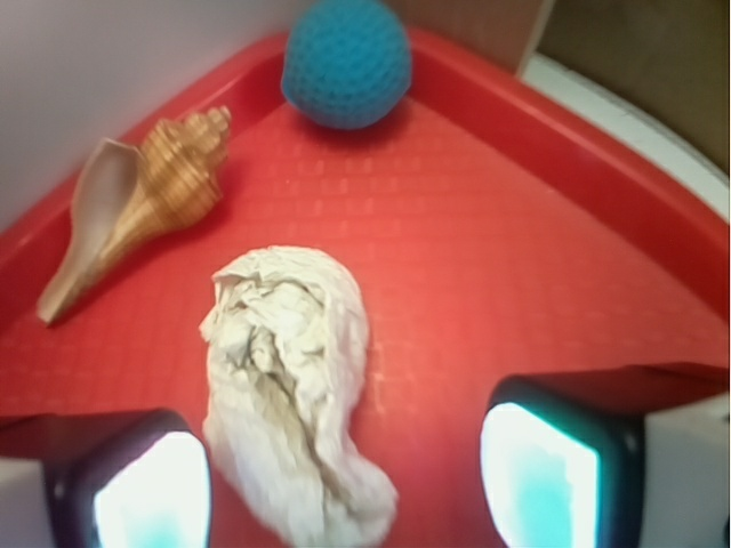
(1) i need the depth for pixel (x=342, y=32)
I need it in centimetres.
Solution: 10.6 cm
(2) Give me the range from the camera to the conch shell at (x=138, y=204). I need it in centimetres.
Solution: 10.6 cm
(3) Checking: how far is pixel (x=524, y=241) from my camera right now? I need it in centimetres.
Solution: 11.7 cm
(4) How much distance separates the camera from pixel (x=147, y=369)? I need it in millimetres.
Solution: 109 mm
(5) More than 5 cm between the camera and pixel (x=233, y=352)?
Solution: yes
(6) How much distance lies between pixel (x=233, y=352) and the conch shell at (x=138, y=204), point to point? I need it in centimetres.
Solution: 5.7 cm
